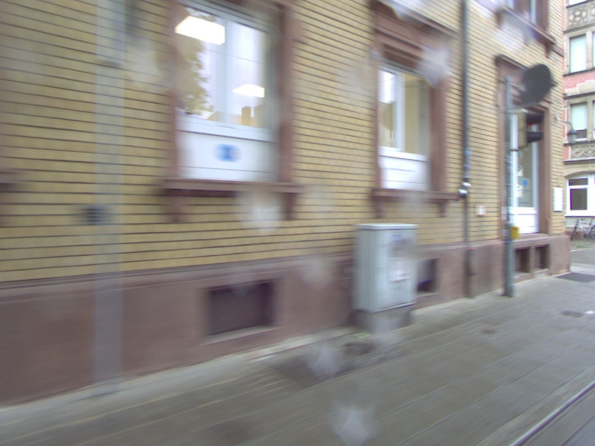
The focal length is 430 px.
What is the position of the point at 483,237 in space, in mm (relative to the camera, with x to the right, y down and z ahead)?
(3153, 233, 7251)

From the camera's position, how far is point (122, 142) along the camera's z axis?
3626 mm

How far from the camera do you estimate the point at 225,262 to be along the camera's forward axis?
422 centimetres

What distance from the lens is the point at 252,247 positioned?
4.48 m

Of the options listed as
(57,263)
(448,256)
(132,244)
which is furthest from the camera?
(448,256)

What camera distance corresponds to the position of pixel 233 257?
4303mm

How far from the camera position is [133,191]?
369 cm

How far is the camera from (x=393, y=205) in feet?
19.2

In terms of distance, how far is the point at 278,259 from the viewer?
15.0 feet

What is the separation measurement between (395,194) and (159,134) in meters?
3.19

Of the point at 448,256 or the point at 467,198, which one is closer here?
the point at 448,256

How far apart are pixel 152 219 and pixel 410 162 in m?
4.05

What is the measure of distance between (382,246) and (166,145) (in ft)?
8.51

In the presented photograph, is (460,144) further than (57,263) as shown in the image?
Yes

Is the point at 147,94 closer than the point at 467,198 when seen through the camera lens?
Yes

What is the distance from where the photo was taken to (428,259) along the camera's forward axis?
6269 mm

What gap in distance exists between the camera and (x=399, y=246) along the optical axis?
204 inches

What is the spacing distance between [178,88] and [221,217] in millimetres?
1212

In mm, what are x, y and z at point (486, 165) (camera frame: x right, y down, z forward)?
(3245, -958, 7324)

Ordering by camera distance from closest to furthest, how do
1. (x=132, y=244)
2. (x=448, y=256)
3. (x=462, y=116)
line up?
(x=132, y=244) → (x=448, y=256) → (x=462, y=116)

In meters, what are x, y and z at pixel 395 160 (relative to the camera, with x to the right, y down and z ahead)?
(1.42, -0.86, 6.21)

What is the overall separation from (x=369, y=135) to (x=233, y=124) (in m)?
3.80

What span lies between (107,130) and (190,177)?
76 centimetres
